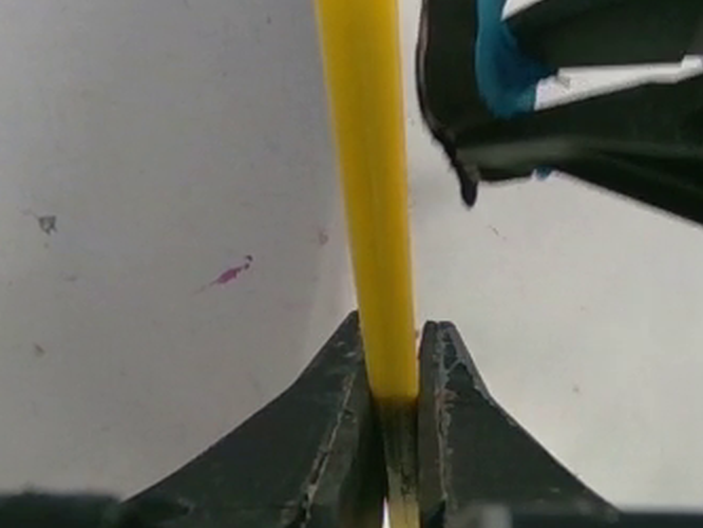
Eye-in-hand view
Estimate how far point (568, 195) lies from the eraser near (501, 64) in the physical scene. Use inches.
8.6
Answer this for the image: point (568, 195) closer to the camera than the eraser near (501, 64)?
no
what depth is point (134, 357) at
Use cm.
23.1
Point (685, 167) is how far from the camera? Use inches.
8.4
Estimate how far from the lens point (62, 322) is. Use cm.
22.0
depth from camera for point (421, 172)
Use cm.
34.7
